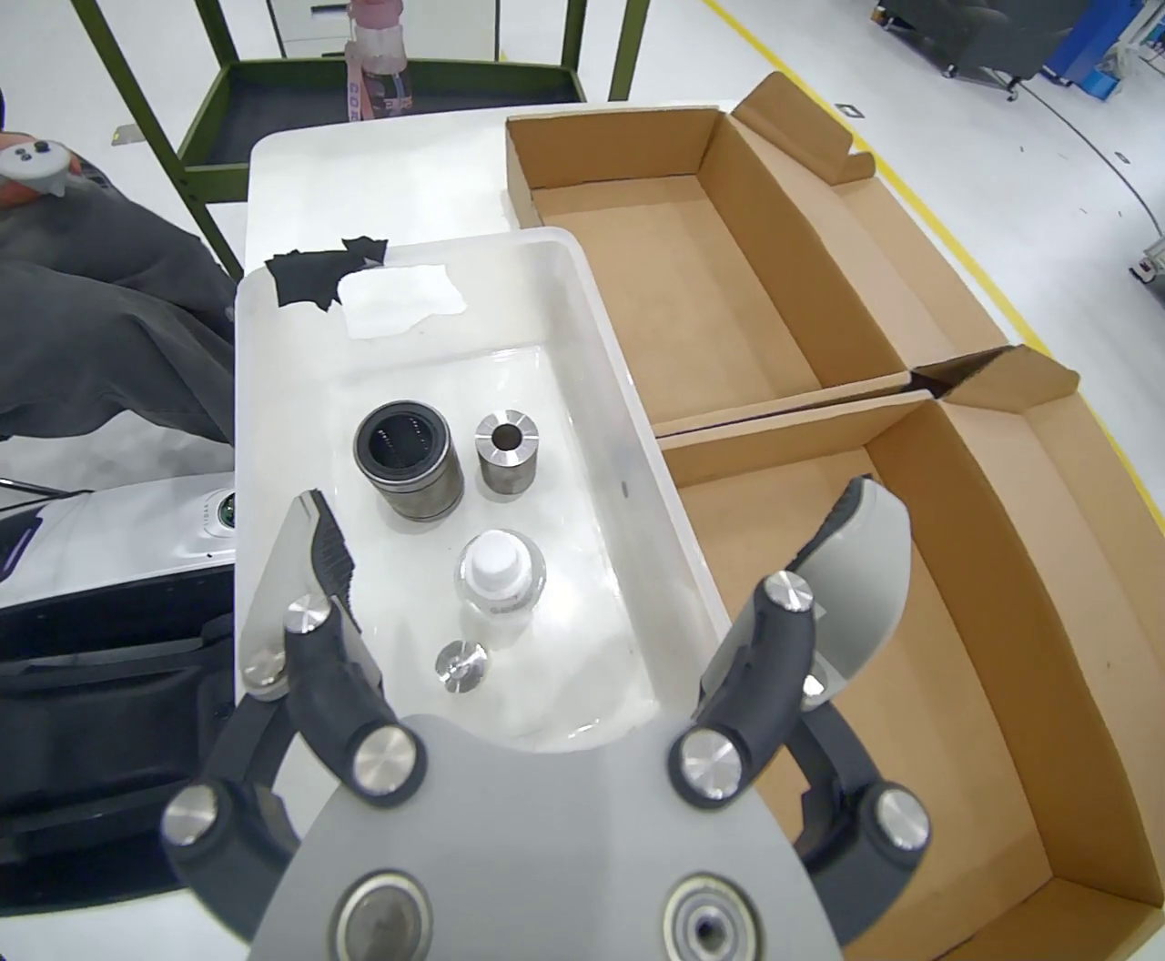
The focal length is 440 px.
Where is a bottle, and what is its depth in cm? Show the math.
Location: (378, 35)
Edge pixels: (349, 60), (405, 55)
Apparent size = √((405 − 349)² + (60 − 55)²) = 56 px
True size ≈ 8.6 cm
Distance from the camera = focal length × true size / apparent size = 440 × 8.6 / 56 = 67.6 cm
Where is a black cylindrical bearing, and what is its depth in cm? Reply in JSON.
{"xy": [402, 435], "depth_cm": 26.0}
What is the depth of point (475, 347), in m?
0.336
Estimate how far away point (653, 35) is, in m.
1.939
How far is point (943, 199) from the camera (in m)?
1.624
